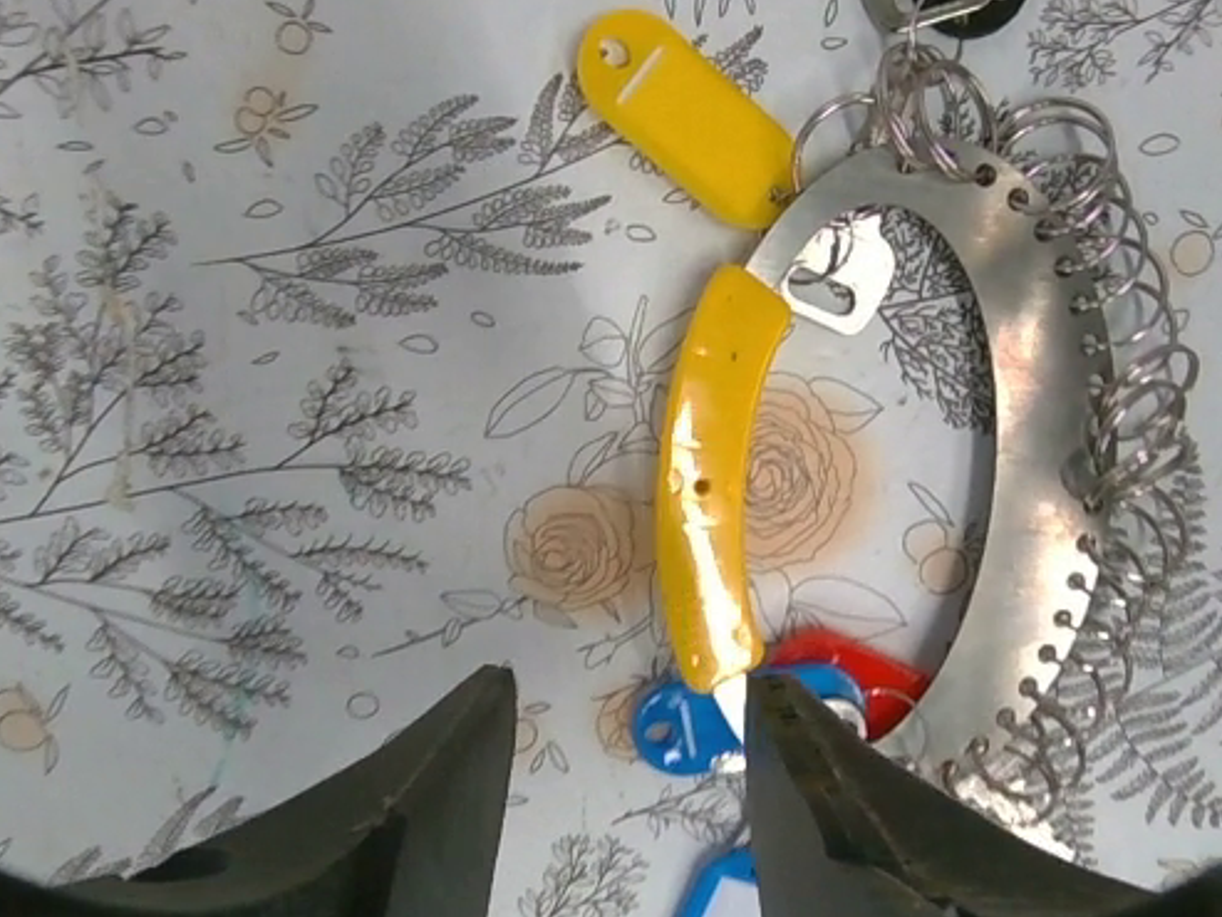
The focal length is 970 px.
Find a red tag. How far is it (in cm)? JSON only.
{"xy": [893, 685], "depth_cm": 20.7}
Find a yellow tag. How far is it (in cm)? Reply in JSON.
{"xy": [650, 83], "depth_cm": 17.5}
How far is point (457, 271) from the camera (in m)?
0.184
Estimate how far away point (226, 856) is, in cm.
7.7
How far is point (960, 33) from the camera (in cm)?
18.1
